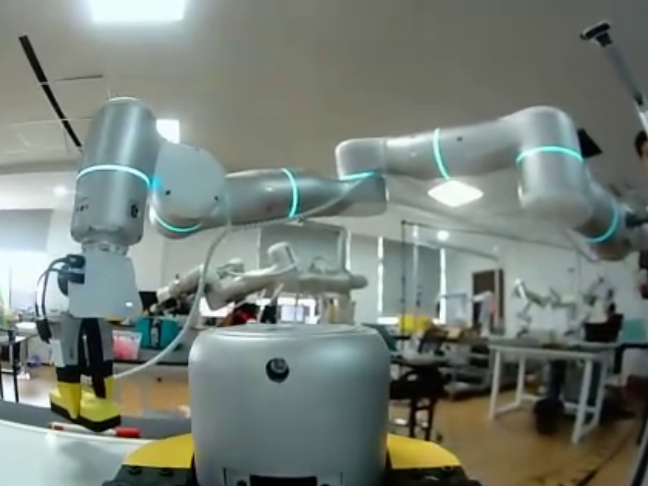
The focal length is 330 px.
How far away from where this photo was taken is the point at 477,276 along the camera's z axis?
15.835 ft

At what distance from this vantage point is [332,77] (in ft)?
7.320

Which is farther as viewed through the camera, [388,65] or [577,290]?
[577,290]

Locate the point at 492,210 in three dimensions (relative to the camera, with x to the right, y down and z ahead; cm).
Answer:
(248.3, -56.0, 436.9)

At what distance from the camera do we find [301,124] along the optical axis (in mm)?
2868

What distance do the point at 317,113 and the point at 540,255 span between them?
11.104 ft

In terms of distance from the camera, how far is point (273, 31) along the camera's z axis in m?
1.749

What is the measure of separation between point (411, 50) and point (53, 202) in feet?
15.359

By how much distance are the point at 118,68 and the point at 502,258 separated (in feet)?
17.418

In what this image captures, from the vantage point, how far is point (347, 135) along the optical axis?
3024 mm

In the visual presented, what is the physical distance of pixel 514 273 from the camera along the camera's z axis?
13.693ft

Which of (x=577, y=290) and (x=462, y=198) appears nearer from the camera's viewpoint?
(x=577, y=290)

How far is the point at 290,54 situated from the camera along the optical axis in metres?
1.982

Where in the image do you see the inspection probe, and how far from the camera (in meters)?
(292, 440), 0.060 meters

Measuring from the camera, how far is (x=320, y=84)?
7.572 feet

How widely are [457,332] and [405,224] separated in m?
1.911

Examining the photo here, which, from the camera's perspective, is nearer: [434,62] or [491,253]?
[434,62]

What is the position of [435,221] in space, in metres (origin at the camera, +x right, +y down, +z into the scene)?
(1.724, -0.373, 4.860)
